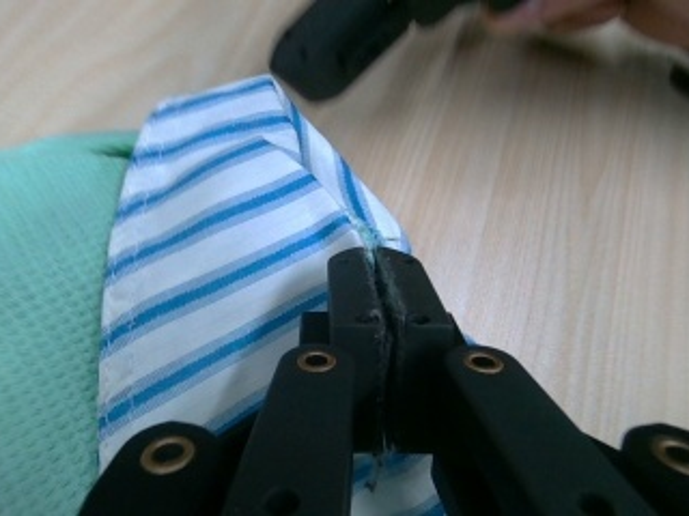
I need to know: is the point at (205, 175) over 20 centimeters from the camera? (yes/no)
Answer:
No
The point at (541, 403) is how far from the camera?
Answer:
6.2 centimeters
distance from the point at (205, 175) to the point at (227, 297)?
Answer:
4.1 centimeters
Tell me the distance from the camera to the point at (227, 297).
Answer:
10.4 centimeters
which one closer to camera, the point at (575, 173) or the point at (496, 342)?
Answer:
The point at (496, 342)
